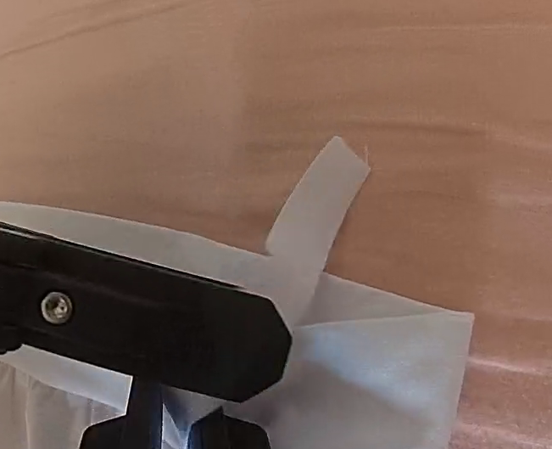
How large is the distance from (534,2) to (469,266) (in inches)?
6.45

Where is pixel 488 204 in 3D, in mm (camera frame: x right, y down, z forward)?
(106, -10, 245)

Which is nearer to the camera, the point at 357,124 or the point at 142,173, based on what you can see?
the point at 357,124

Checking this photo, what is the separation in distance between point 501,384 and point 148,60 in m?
0.334

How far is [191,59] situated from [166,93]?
3.1 centimetres

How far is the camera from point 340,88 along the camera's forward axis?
12.00 inches

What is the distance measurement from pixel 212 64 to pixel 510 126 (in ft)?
0.678

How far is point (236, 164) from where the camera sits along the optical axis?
0.319 metres

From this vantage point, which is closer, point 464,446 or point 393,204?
point 464,446

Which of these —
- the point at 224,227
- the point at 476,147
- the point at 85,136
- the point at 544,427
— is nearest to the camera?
the point at 544,427

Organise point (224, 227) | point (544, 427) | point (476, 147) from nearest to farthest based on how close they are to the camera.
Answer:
point (544, 427) < point (476, 147) < point (224, 227)

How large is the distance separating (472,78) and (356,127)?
0.239 feet

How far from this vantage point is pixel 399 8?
30.5 centimetres

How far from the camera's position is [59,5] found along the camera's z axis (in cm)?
49.6

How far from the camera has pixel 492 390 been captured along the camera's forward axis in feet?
0.704

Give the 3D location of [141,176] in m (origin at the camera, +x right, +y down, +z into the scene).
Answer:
(-0.092, -0.033, 0.352)

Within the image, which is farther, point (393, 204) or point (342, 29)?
point (342, 29)

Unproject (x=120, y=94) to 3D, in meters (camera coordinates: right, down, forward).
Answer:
(-0.120, -0.103, 0.394)

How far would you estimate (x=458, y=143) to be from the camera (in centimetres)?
26.2

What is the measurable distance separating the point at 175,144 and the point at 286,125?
0.266 feet

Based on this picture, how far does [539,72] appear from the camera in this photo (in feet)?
0.828

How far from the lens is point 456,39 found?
28.1 cm

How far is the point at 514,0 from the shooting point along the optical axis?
10.70 inches
